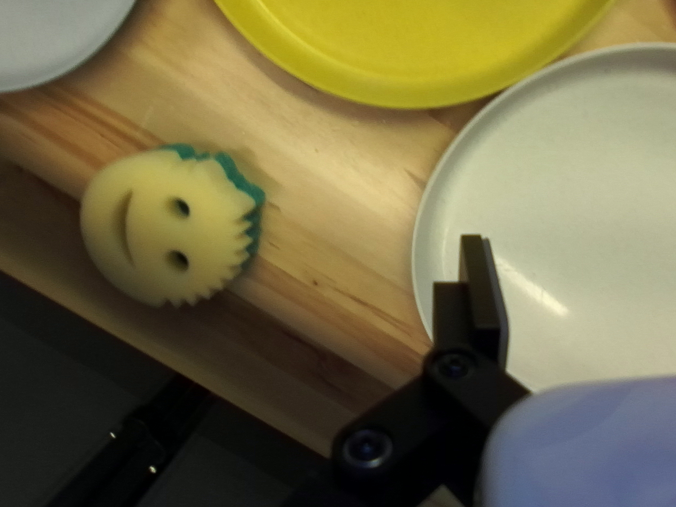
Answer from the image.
To slip past the smiling sponge without contact, should the gripper travel along the right or left part of the frame?
Answer:
right
Turning the camera which way, left or right, would succeed in moving the smiling sponge toward the centre of the frame?
Answer:
left
